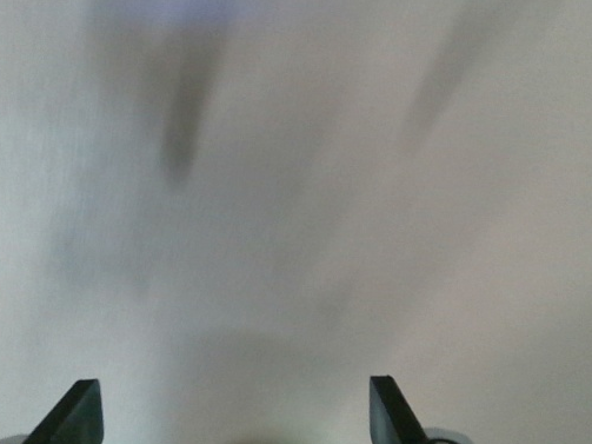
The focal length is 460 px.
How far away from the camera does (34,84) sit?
15.2cm

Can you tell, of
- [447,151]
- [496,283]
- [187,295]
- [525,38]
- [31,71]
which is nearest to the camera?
[31,71]

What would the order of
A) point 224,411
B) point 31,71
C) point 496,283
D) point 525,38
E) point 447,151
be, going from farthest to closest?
point 224,411 > point 496,283 > point 447,151 > point 525,38 > point 31,71

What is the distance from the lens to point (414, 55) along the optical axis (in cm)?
17.2

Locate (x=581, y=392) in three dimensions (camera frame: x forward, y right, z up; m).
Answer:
(0.366, 0.221, -0.132)

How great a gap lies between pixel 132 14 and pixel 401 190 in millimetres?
132

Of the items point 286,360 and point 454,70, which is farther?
point 286,360

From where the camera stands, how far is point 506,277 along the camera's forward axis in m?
0.261

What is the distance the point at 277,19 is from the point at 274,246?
0.103m

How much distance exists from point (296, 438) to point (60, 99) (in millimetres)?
282

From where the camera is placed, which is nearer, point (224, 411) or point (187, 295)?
point (187, 295)

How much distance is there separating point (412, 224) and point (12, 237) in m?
0.181

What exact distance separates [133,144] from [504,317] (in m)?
0.238

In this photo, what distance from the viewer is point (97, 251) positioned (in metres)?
0.200

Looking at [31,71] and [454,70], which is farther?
[454,70]

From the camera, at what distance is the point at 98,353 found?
24.2cm

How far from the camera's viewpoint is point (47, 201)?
180 mm

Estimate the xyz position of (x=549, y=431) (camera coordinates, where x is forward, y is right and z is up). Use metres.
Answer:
(0.401, 0.215, -0.178)

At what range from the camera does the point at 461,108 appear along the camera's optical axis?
0.190 metres

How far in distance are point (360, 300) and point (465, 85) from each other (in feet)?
0.404

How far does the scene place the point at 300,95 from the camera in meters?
0.173

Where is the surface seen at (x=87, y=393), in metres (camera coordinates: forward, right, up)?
(0.134, -0.063, -0.052)

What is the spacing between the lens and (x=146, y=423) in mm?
290
